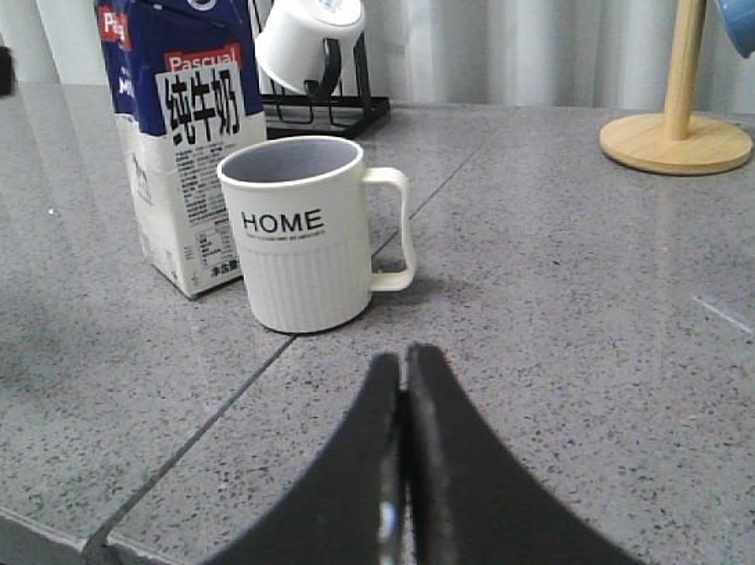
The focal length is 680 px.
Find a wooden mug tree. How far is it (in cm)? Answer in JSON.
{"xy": [675, 141], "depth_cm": 60.3}
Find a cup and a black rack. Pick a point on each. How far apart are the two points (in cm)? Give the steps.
Cup: at (292, 190), depth ≈ 35.5 cm
Black rack: at (292, 114), depth ≈ 79.4 cm
Gap in the image plane ≈ 12.6 cm
Depth gap = 79.4 - 35.5 = 43.9 cm
Distance = √(gap in the image plane² + depth gap²) = √(12.6² + 43.9²) = 45.7 cm
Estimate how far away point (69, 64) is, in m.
1.060
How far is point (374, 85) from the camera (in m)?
0.840
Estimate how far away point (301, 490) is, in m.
0.073
